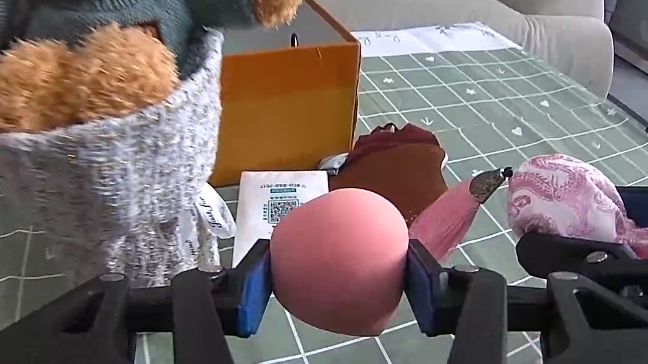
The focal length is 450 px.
Query: If the two were slid sideways, each keeping its distance from the camera, until they overlapped in the picture, which of the pink ball or the pink patterned satin pouch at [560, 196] would be partly hidden?
Result: the pink patterned satin pouch
Query: Which direction, left or right from the camera's perspective, does the pink patterned satin pouch travel if someone pushes it directly toward the pink ball?
Result: left
Query: Which direction word would mislead someone about where the teal plush doll is relative to the pink patterned satin pouch, left or right?
Result: right
Query: If a second camera were placed far out along the first camera's view direction, facing back at it, which object would it see as more distant, the pink ball or the pink patterned satin pouch?
Result: the pink ball
Query: With a barrier placed midway between the teal plush doll and the pink ball, which side of it in the image, left or right, would the arm reach to grab the teal plush doll?
Result: left
